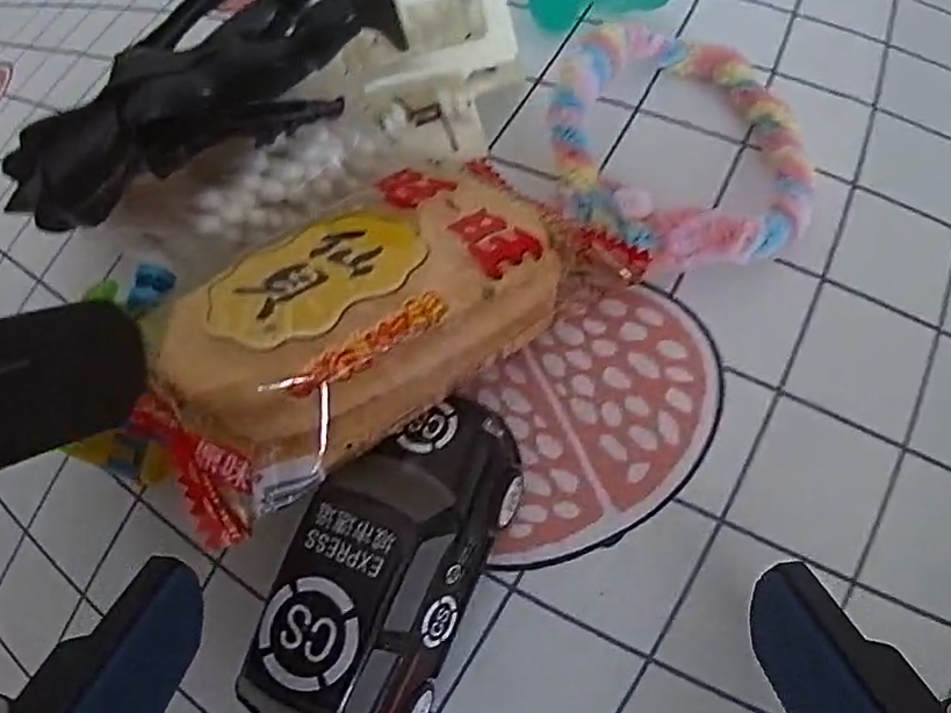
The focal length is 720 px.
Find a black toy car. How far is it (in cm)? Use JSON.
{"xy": [386, 578], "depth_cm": 10.4}
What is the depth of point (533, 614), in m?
0.11
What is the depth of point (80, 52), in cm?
21.8
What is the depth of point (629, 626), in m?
0.11
